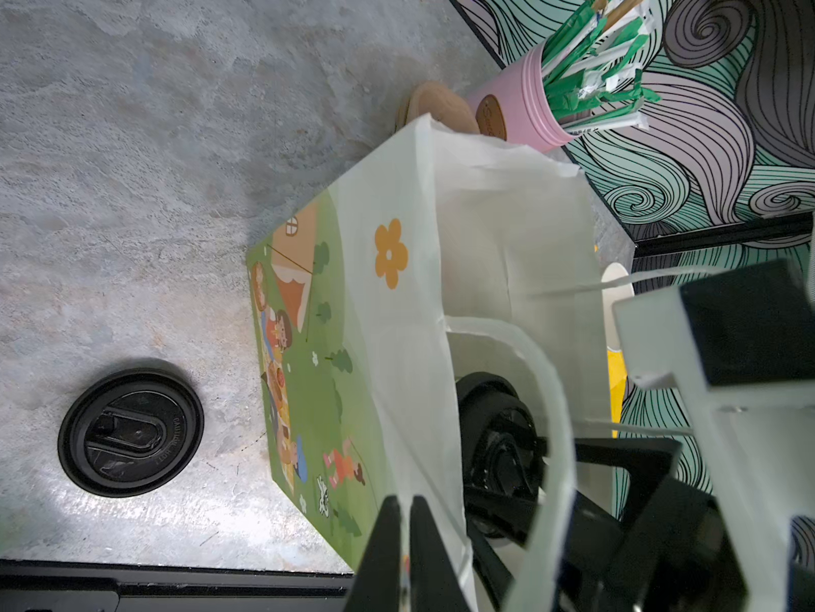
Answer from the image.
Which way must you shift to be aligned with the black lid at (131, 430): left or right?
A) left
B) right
A
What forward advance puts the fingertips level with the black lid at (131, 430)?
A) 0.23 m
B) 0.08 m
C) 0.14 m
C
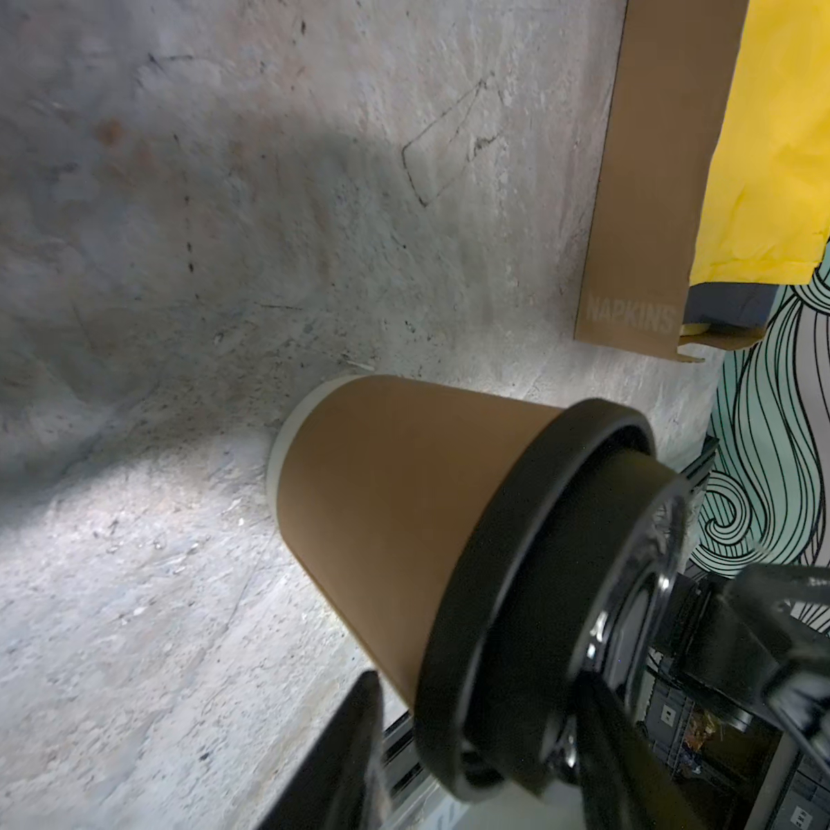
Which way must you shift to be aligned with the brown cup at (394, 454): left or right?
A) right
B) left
B
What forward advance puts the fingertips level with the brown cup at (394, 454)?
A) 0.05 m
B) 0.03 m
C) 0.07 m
B
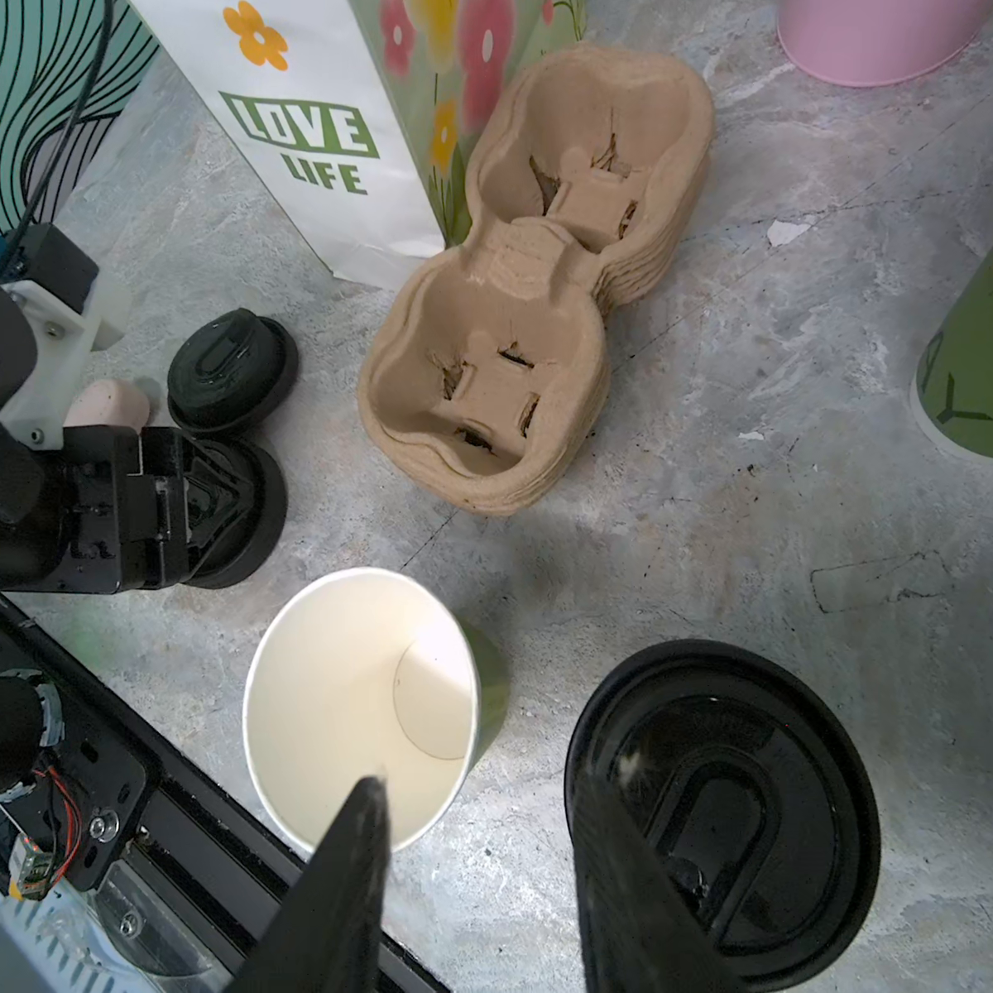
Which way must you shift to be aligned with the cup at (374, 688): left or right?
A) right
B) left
B
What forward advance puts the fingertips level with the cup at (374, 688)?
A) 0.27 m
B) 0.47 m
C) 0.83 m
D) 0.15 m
D
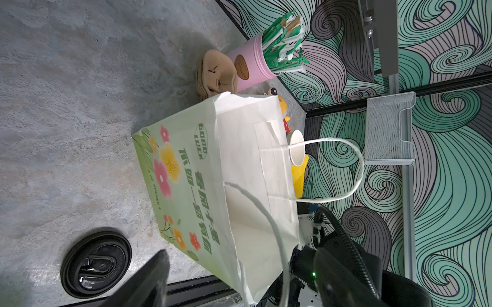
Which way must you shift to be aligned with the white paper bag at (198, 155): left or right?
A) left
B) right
A
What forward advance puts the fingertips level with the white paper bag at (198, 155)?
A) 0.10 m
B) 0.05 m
A
